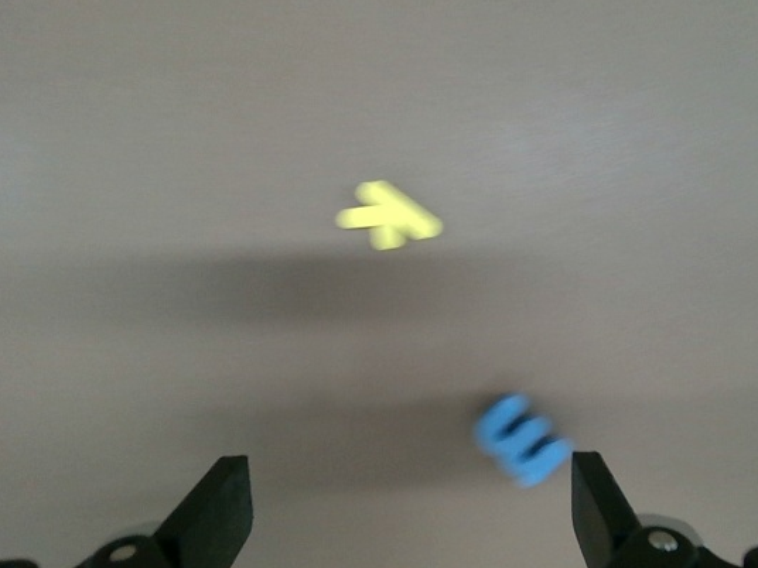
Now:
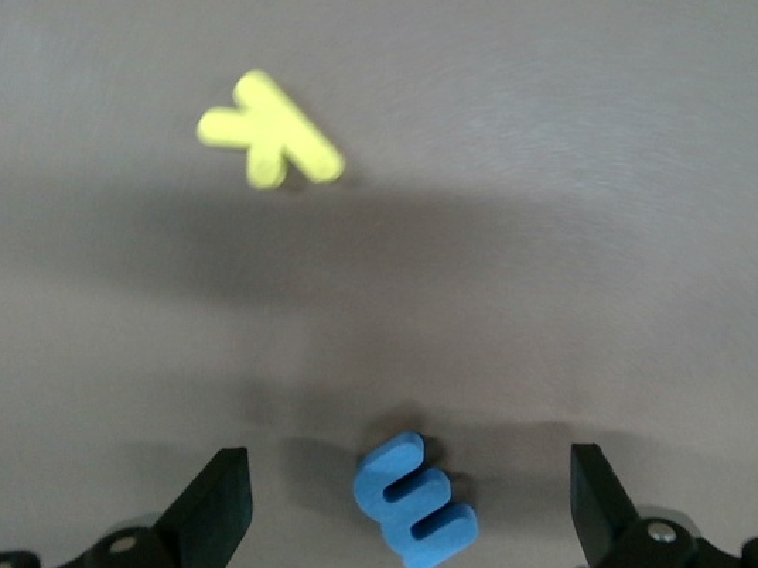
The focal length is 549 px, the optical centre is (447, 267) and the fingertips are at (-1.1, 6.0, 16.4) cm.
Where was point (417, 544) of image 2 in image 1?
[524, 468]
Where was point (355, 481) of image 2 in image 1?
[475, 429]
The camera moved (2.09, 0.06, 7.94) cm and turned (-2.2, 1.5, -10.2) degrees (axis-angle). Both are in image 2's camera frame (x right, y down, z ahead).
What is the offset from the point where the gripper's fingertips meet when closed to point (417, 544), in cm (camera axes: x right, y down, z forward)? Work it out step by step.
Same point in image 1: (524, 468)
Lens distortion: small
Corrected for the turn = (524, 468) rotated by (2.2, -1.5, 10.2) degrees = (474, 453)
Shift in y = 453 - 544 = -91 px
Pixels from centre = 453 - 267 = 186 px
Depth = (focal length × move down - pixels from centre × move ahead) / shift = (549 × 0.06 - 186 × 7.94) / (-91) = (32.94 - 1476.84) / (-91) = -1443.9 / (-91) = 15.9 cm
Right of the camera = (x - centre x) × depth / focal length = (417 - 447) × 15.9 / 549 = -0.9 cm
Down from the camera = (y - centre y) × depth / focal length = (544 - 267) × 15.9 / 549 = 8.0 cm
Offset = (right, down, depth) - fingertips = (-0.9, 8.0, 15.9) - (-1.1, 6.0, 16.4) = (0.2, 2.0, -0.5) cm
If I closed now, would that point be between the fingertips? no
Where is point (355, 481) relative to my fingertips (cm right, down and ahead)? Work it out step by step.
Same point in image 1: (475, 429)
Lens distortion: small
Corrected for the turn = (475, 429) rotated by (2.2, -1.5, 10.2) degrees = (434, 407)
Shift in x = 434 - 355 = 79 px
Pixels from centre = 434 - 447 = -13 px
Depth = (focal length × move right - pixels from centre × move ahead) / shift = (549 × 2.09 - (-13) × 7.94) / 79 = (1147.41 - (-103.22)) / 79 = 1250.63 / 79 = 15.8 cm
Right of the camera = (x - centre x) × depth / focal length = (355 - 447) × 15.8 / 549 = -2.6 cm
Down from the camera = (y - centre y) × depth / focal length = (481 - 267) × 15.8 / 549 = 6.2 cm
Offset = (right, down, depth) - fingertips = (-2.6, 6.2, 15.8) - (-1.1, 6.0, 16.4) = (-1.5, 0.2, -0.6) cm
If I closed now, would that point be between the fingertips? yes
